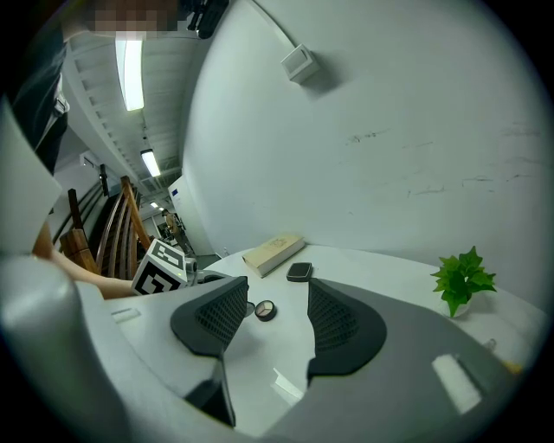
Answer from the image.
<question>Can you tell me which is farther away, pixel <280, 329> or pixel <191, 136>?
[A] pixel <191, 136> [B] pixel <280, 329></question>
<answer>[A]</answer>
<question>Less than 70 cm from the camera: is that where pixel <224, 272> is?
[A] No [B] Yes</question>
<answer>[B]</answer>
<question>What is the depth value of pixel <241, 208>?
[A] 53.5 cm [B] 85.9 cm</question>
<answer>[B]</answer>
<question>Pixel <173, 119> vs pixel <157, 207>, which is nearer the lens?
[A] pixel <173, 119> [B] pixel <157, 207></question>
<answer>[A]</answer>
